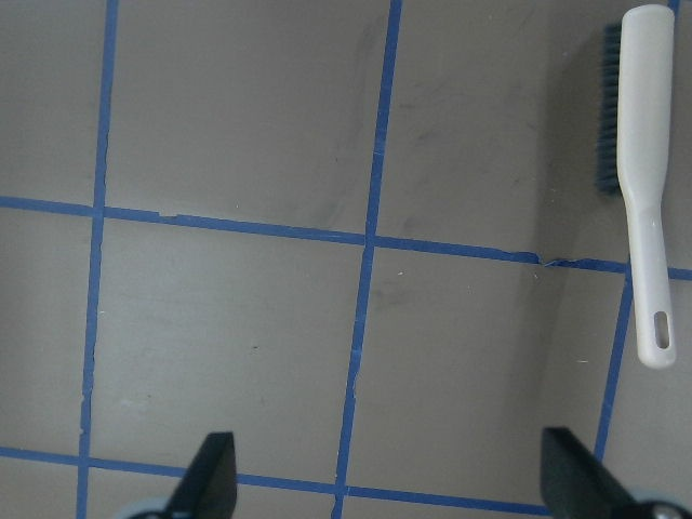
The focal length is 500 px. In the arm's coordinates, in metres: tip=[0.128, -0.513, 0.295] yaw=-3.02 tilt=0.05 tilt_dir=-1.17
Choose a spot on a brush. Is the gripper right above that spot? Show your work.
Brush: pixel (638, 45)
Going straight down, the gripper lands at: (367, 307)
Gap right in the picture ≈ 0.210 m
Gap up in the picture ≈ 0.208 m
Picture right, in the arm's axes = (cos(yaw), sin(yaw)) = (cos(-3.02), sin(-3.02)) = (-0.993, -0.121)
Picture up, in the arm's axes = (-sin(yaw), cos(yaw)) = (0.121, -0.993)
Move = gap right * picture right + gap up * picture up = 0.210 * (-0.993, -0.121) + 0.208 * (0.121, -0.993) = (-0.183, -0.232) m
Goal = tip + move = (0.128, -0.513) + (-0.183, -0.232) = (-0.055, -0.745) m
Distance to move = sqrt((-0.183)^2 + (-0.232)^2) = 0.295 m
Lined up (within 0.02 m)? 0.295 >= 0.02, so no
